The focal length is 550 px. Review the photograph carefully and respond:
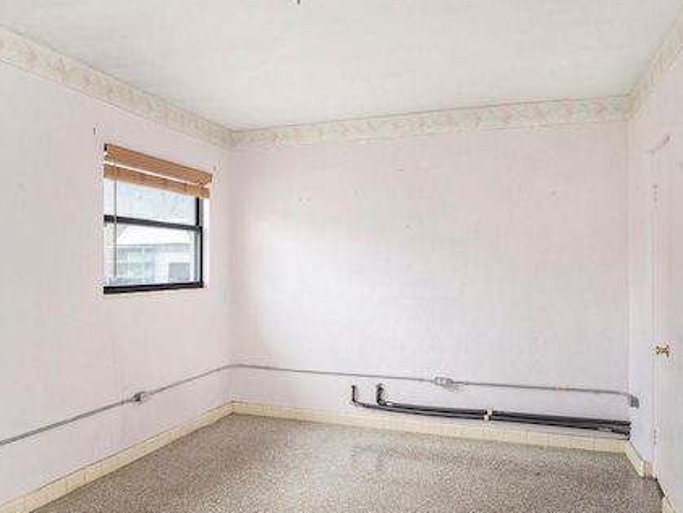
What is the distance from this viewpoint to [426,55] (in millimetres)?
3339

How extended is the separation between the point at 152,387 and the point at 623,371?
3.45m

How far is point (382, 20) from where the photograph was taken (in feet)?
9.28

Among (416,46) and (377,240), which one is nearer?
(416,46)

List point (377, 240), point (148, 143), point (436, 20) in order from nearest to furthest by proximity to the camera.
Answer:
1. point (436, 20)
2. point (148, 143)
3. point (377, 240)

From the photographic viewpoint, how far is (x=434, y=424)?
451cm

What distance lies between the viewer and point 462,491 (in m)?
3.33

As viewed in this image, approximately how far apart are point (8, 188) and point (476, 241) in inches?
129

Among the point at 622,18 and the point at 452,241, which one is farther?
the point at 452,241

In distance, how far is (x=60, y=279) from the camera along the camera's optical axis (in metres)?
3.13

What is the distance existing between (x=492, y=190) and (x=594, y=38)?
4.79 feet

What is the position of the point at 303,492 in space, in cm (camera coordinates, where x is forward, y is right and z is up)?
(323, -23, -141)

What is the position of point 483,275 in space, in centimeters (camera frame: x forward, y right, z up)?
(444, 110, -16)

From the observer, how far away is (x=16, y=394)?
283cm

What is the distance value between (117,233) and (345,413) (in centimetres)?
241

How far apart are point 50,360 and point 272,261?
2.23 m

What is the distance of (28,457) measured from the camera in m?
2.88

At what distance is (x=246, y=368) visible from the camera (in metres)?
4.99

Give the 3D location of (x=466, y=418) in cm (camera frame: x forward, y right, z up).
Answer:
(439, 98, -128)

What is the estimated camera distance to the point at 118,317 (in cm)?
361

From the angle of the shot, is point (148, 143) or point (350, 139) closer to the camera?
point (148, 143)

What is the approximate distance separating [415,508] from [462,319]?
1761 millimetres

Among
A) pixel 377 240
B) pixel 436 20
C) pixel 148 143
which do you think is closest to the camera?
pixel 436 20
